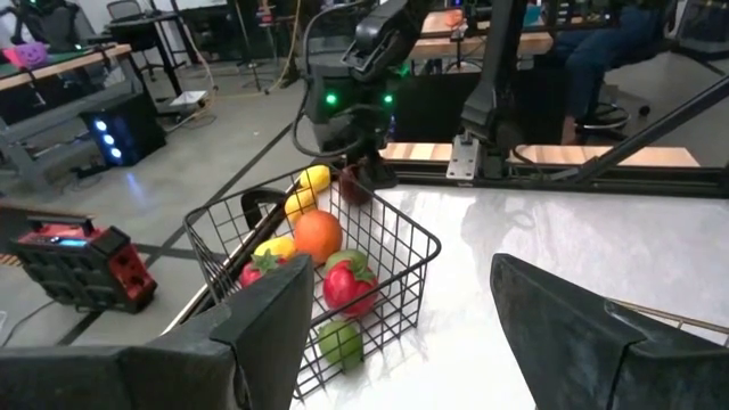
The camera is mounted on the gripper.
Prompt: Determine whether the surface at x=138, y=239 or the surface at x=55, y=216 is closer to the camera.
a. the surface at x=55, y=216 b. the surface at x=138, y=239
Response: a

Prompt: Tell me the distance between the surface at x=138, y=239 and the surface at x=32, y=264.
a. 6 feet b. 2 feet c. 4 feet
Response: b

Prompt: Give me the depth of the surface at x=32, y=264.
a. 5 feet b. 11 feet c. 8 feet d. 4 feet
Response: a

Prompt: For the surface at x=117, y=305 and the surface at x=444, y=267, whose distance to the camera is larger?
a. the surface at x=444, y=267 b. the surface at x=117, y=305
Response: b

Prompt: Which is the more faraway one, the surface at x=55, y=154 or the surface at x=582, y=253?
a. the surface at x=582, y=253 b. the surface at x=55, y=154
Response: b

